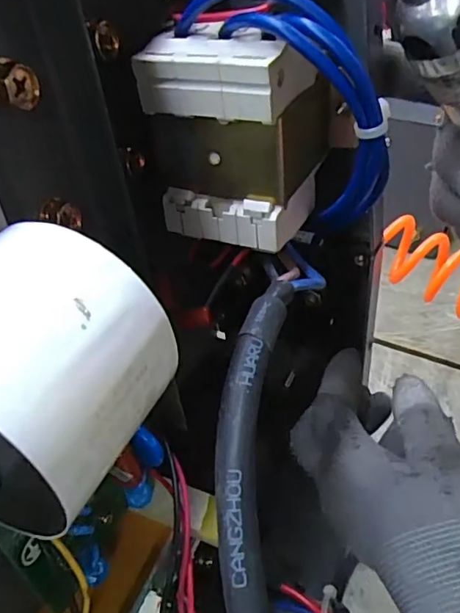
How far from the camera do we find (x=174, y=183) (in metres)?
0.22

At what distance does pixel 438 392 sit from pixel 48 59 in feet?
1.59

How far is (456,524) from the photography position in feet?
0.70

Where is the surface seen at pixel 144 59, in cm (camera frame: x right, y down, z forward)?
(-3.0, -8.8, 18.6)

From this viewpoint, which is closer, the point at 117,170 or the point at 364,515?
the point at 117,170

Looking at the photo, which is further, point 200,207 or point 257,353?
point 200,207

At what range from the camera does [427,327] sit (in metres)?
0.61

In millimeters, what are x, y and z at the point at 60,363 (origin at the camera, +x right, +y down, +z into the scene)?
(-36, 12, 113)

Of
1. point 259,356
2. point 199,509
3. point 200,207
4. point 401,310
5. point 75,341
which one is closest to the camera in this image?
point 75,341

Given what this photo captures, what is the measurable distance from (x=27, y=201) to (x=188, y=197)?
6.3cm

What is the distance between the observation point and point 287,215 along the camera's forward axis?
0.21 meters

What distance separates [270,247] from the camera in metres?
0.21

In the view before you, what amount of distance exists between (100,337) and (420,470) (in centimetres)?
16.7

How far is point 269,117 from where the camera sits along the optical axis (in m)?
0.18

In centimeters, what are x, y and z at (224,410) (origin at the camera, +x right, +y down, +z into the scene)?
(-0.2, 3.2, 16.0)

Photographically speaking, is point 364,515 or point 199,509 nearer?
point 364,515

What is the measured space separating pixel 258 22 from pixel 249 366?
0.365ft

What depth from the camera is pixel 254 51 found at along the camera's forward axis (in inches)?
6.93

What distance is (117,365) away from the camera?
0.410 ft

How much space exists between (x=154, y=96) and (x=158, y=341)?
4.06 inches

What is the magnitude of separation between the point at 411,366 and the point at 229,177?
422 millimetres

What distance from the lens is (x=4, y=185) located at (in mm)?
198

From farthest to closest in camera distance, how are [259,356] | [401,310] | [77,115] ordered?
[401,310] → [77,115] → [259,356]
